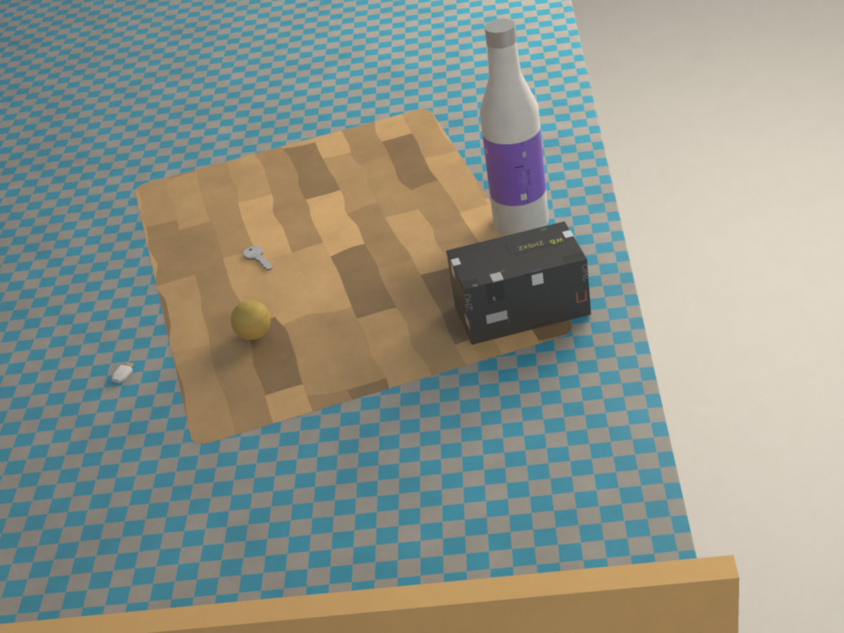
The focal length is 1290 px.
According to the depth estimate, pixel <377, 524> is four feet from the camera.
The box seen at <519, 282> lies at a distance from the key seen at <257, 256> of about one foot.
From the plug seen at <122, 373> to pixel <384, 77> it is two feet.
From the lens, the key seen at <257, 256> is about five feet away.
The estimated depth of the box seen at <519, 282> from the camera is four feet.
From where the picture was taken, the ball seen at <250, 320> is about four feet away.
